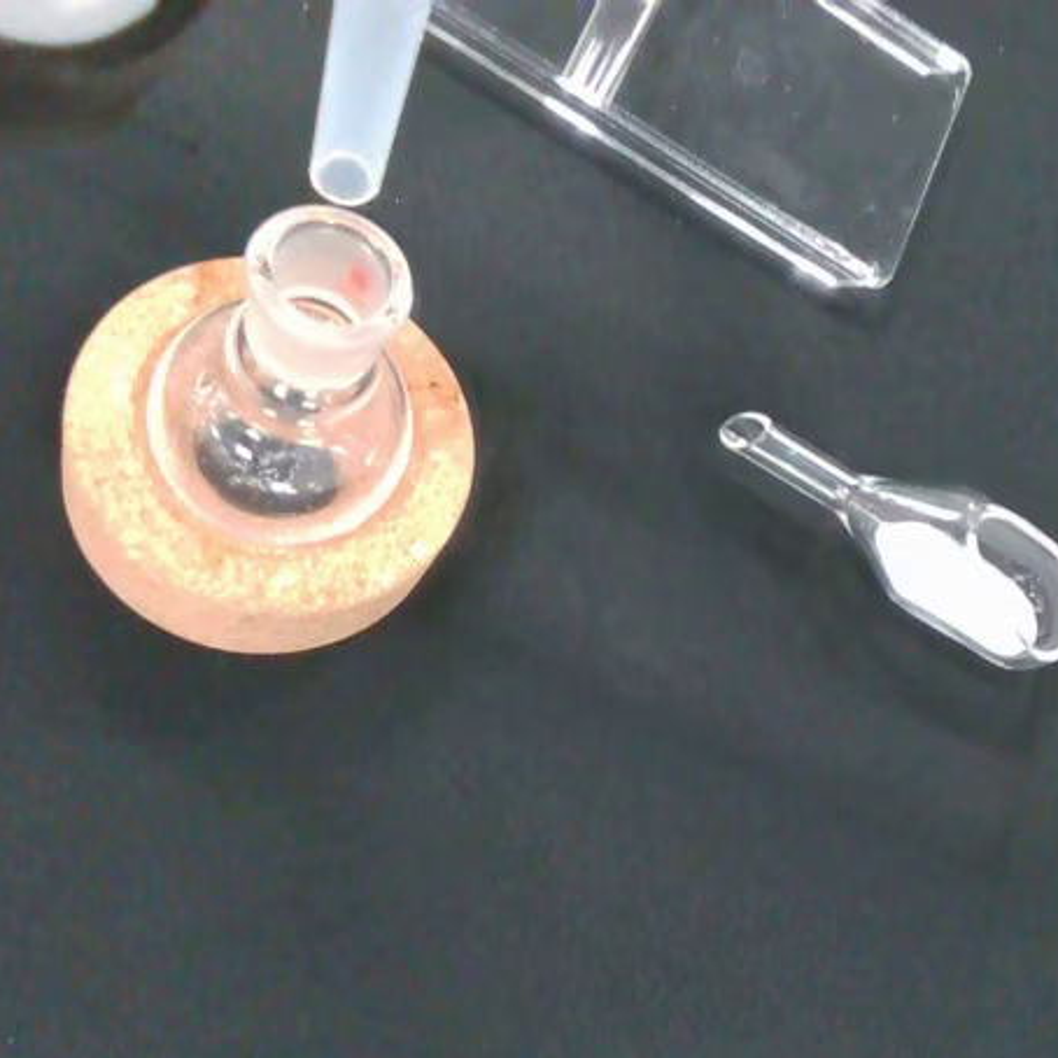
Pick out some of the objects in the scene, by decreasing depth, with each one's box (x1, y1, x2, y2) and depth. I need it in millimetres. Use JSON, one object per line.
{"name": "clear plastic tray", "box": [431, 0, 969, 289], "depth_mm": 410}
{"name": "white powder", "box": [874, 522, 1037, 657], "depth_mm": 365}
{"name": "glass round-bottom flask", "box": [147, 205, 412, 545], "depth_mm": 267}

